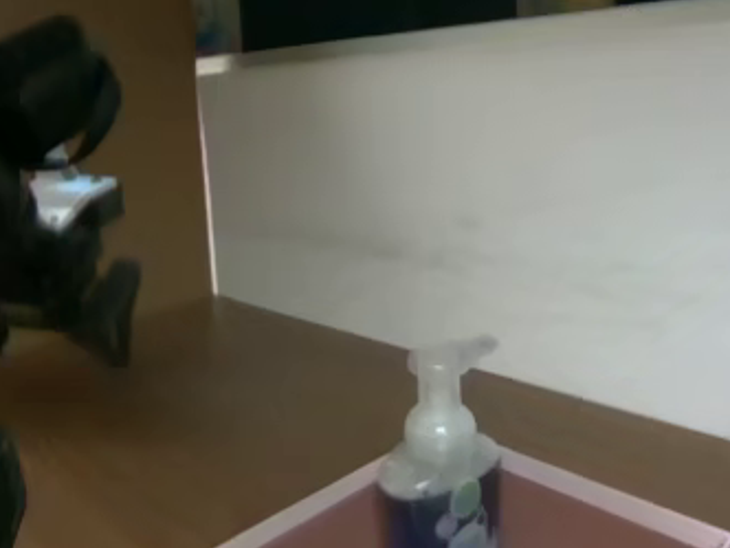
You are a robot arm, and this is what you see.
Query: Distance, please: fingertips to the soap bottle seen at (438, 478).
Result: roughly 0.340 m
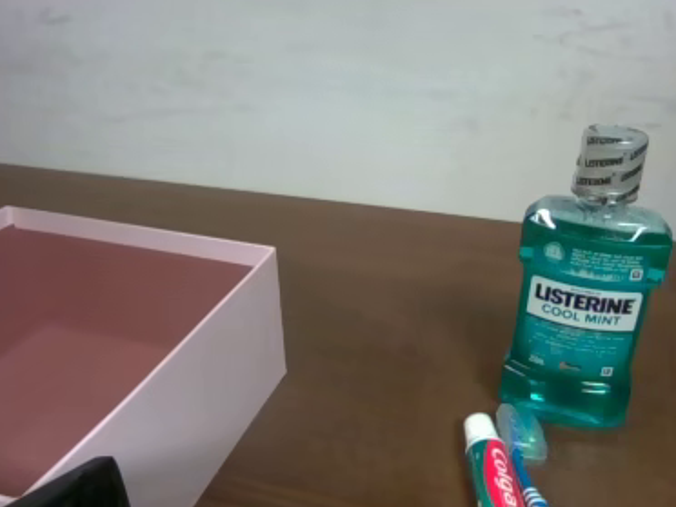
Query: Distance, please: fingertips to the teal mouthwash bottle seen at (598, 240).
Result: roughly 0.229 m
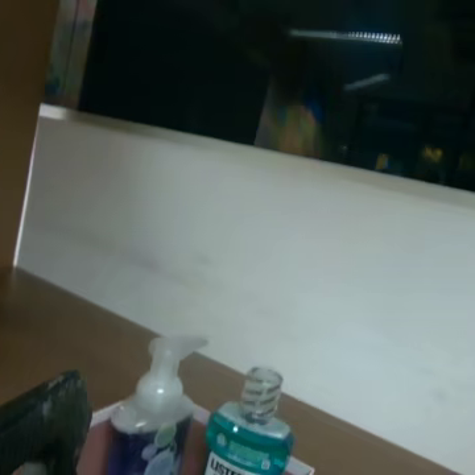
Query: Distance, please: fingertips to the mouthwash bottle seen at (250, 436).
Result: roughly 0.290 m
